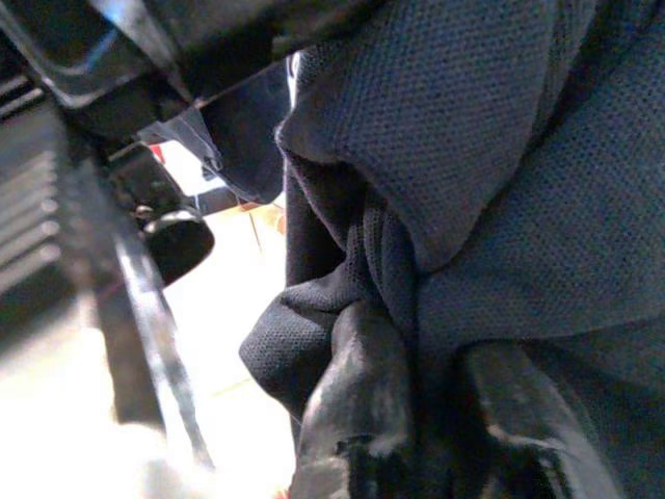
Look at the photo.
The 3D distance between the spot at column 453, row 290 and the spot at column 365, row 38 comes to 1.5 inches.
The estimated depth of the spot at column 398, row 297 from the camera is 2.8 inches.
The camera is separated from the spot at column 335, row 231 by 3.5 inches.
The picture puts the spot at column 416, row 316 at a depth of 2.8 inches.
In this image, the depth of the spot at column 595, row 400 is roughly 3.1 inches.
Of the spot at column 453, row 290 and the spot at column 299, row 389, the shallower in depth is the spot at column 453, row 290.
